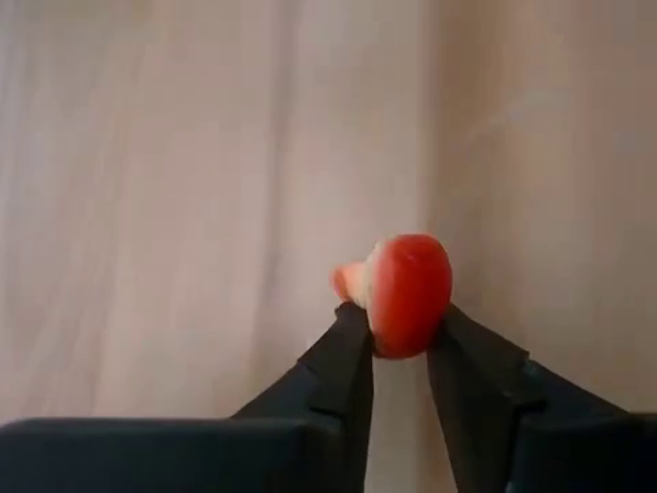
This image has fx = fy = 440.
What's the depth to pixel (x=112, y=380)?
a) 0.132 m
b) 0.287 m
a) 0.132 m
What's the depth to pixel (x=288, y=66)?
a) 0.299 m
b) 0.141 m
b) 0.141 m
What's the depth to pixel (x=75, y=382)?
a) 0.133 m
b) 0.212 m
a) 0.133 m
